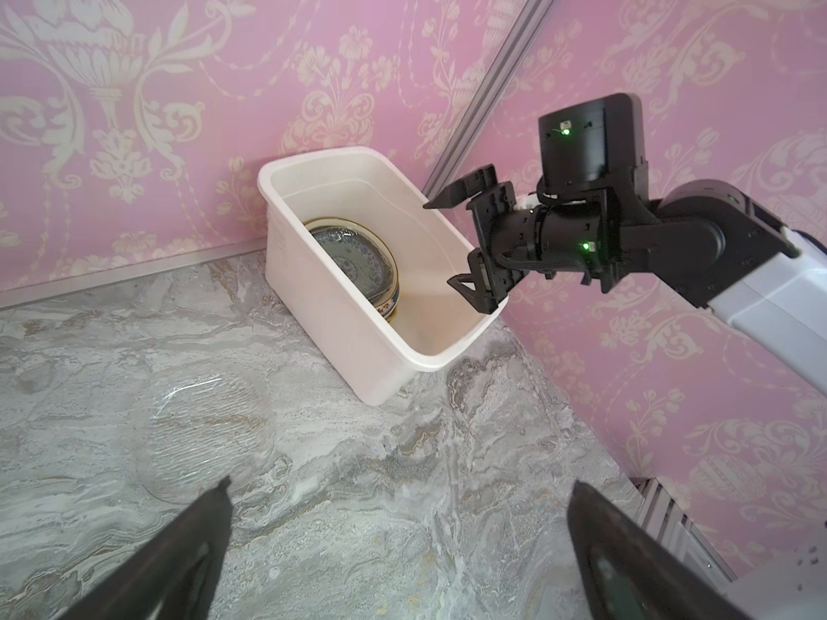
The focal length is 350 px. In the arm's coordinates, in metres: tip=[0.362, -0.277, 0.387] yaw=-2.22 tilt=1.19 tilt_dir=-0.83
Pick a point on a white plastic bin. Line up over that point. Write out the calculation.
White plastic bin: pixel (379, 370)
Going straight down, the gripper lands at: (250, 585)
Gap right in the image ≈ 0.094 m
Gap up in the image ≈ 0.197 m
Image right, in the arm's axes = (cos(yaw), sin(yaw)) = (cos(-2.22), sin(-2.22)) = (-0.605, -0.797)
Image up, in the arm's axes = (-sin(yaw), cos(yaw)) = (0.797, -0.605)
Move = gap right · image right + gap up · image up = 0.094 · (-0.605, -0.797) + 0.197 · (0.797, -0.605) = (0.100, -0.194) m
New position = tip + move = (0.362, -0.277) + (0.100, -0.194) = (0.462, -0.471) m
Distance to move = √(0.100² + (-0.194)²) = 0.218 m
Lined up already (within 0.02 m)? 0.218 ≥ 0.02, so no
